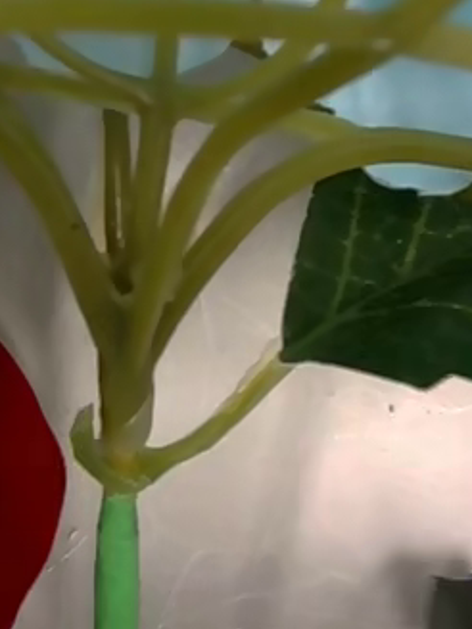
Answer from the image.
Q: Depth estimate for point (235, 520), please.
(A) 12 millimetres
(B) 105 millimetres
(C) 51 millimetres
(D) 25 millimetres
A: B
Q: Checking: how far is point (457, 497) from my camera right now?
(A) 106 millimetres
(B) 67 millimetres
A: A
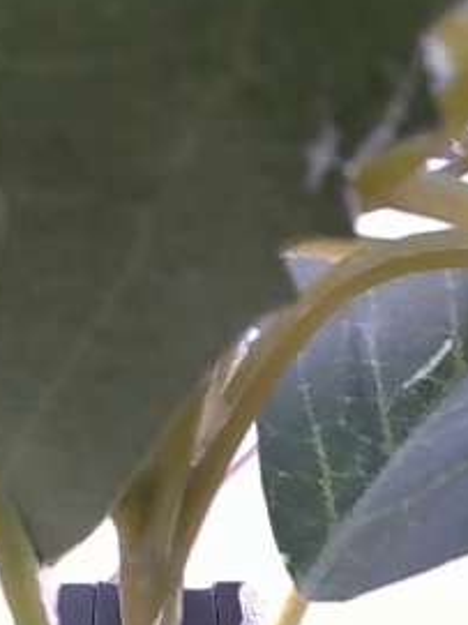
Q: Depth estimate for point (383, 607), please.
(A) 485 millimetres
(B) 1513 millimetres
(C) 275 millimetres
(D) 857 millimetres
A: A
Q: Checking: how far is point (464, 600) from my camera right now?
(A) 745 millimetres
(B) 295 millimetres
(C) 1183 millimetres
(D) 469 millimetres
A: D
